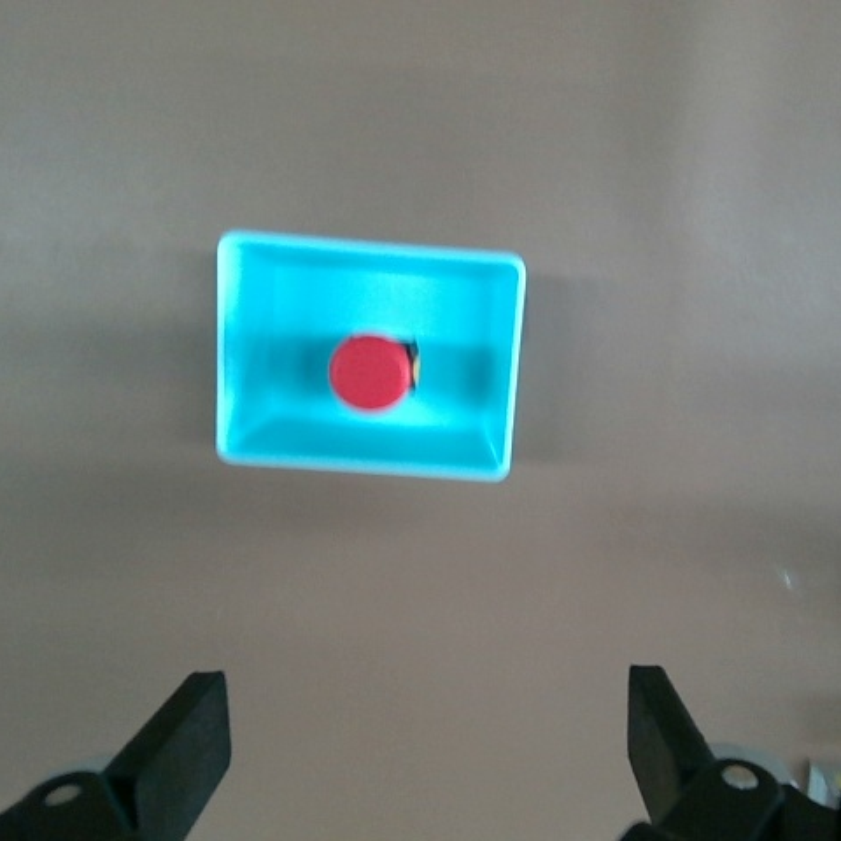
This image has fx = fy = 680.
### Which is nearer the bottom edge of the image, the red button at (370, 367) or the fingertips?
The fingertips are closer to the bottom edge than the red button at (370, 367).

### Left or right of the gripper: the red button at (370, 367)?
From what I can see, left.

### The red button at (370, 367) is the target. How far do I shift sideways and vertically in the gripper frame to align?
It's 38 mm to the left and 77 mm up in the gripper's frame.

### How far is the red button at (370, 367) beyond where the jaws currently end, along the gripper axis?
The red button at (370, 367): 159 mm.

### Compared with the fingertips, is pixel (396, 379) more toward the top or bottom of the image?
Pixel (396, 379) is nearer the top of the image than the fingertips.

